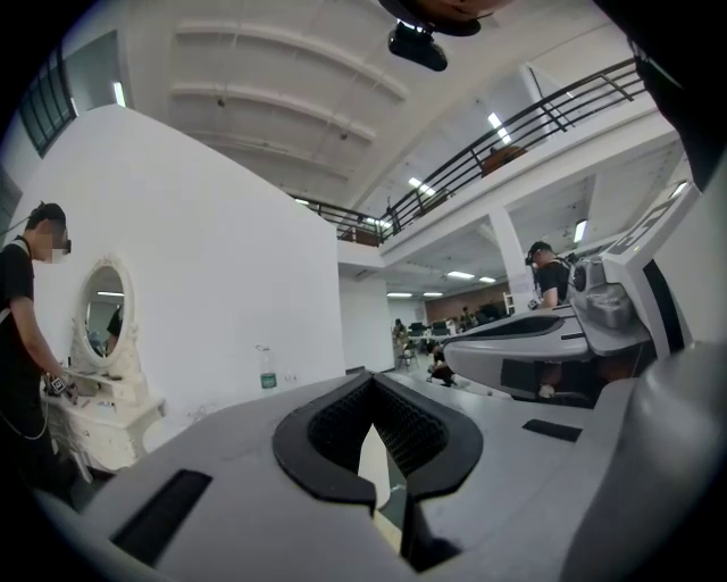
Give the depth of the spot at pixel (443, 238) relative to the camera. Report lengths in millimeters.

That's 2531mm.

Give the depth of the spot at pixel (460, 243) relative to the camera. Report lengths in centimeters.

About 326.3cm.

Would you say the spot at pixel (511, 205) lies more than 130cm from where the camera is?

yes

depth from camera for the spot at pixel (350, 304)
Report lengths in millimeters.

The spot at pixel (350, 304) sits about 4399mm away.

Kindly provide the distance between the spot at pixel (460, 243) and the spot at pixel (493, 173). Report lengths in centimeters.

roughly 175.3cm

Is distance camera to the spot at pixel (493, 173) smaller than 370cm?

yes

